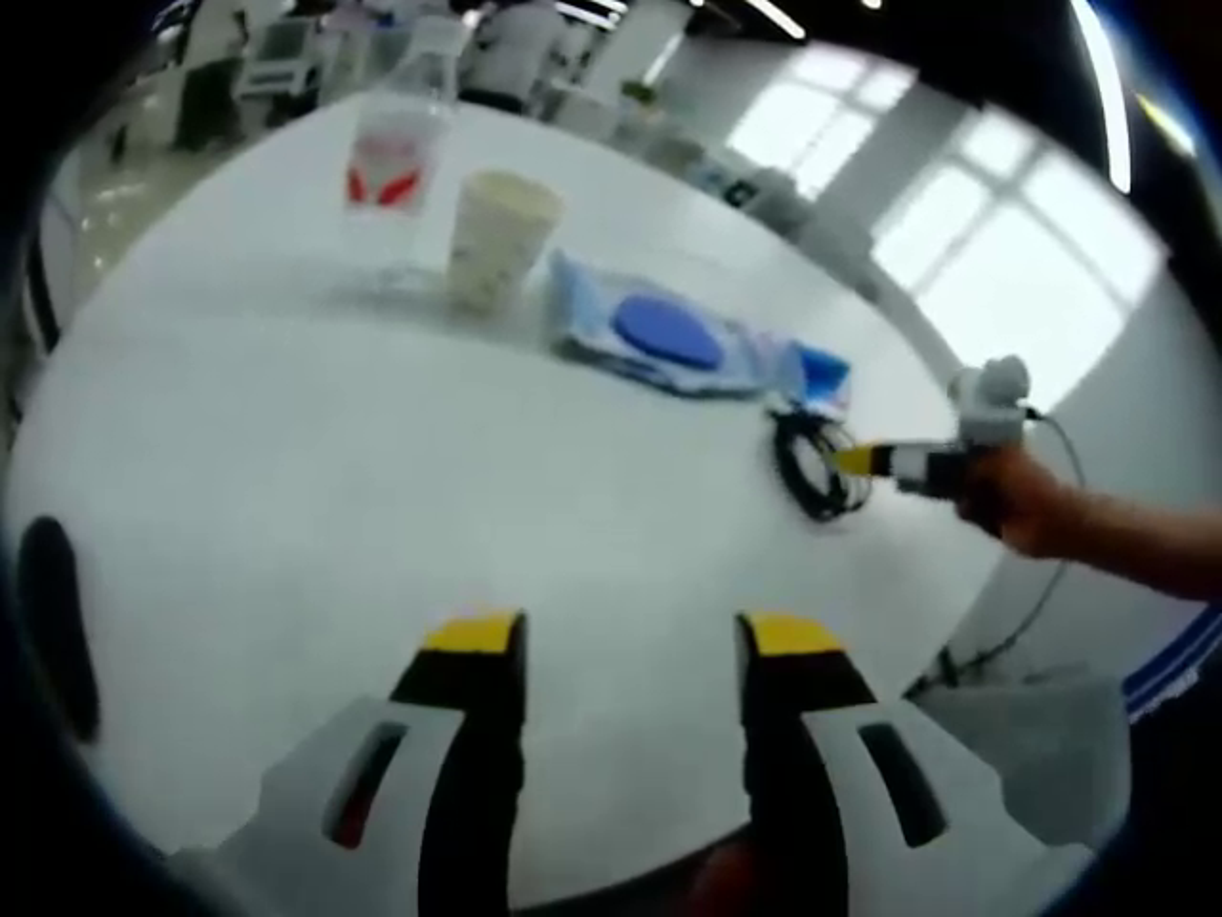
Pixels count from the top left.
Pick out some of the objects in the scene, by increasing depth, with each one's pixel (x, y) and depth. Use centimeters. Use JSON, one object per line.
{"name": "paper cup", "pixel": [505, 220], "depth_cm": 19.2}
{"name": "wet wipes package", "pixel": [629, 325], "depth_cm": 29.6}
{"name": "black cable coil", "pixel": [837, 495], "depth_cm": 31.9}

